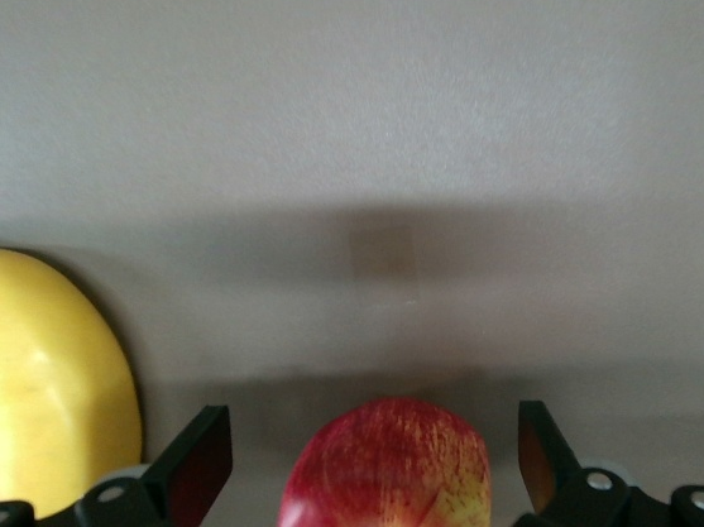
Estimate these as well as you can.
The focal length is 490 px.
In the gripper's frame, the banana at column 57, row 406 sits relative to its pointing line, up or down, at 3 millimeters up.
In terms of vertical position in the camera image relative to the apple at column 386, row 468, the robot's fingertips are further up.
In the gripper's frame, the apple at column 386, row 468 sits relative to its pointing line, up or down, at 9 millimeters down.
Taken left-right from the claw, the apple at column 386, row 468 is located 4 millimeters right.
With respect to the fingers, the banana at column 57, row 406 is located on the left.
